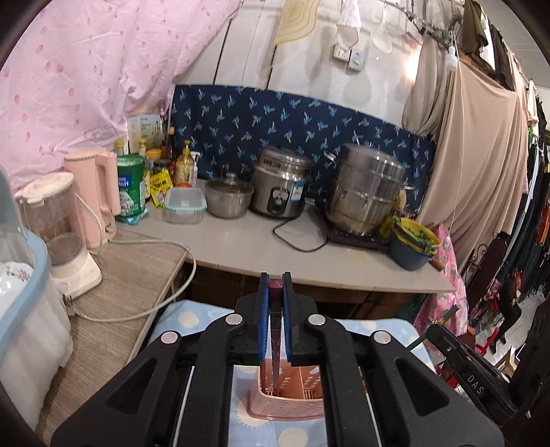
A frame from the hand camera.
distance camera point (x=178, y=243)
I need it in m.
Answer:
0.528 meters.
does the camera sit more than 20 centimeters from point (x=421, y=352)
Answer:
Yes.
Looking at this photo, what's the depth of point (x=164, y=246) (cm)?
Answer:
51.0 centimeters.
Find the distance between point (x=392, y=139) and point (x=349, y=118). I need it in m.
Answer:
0.276 meters.
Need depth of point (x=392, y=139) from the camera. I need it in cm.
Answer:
94.1 centimeters.
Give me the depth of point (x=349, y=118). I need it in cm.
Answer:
90.0 centimeters.
